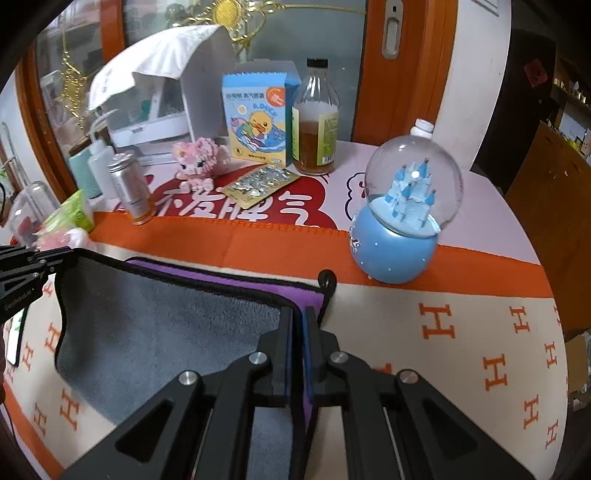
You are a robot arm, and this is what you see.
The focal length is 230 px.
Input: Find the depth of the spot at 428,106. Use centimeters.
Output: About 36 cm.
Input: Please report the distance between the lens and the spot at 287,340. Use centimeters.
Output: About 9 cm.
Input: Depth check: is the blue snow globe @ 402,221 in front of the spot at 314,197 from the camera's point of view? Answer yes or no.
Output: Yes.
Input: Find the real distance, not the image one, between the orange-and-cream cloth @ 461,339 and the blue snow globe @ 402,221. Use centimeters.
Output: About 16 cm.
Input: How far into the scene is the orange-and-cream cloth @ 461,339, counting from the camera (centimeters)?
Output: About 20 cm.
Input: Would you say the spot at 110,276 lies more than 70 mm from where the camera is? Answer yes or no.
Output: Yes.
